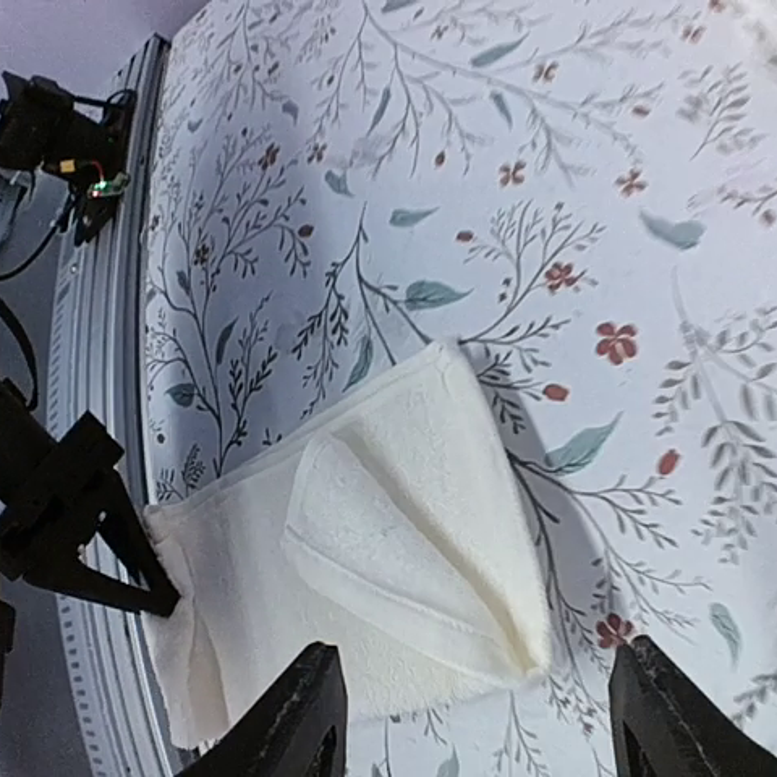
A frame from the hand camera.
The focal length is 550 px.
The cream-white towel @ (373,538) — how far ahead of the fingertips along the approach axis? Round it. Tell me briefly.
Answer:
Close to 0.10 meters.
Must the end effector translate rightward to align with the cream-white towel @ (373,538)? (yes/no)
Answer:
No
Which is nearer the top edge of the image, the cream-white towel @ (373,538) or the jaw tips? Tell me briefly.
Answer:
The cream-white towel @ (373,538) is nearer the top of the image than the jaw tips.
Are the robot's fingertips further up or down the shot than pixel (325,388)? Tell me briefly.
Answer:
In the shot, the robot's fingertips appear further down.
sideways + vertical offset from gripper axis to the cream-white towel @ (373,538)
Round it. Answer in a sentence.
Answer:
Go 0.04 meters to the left and 0.06 meters down.
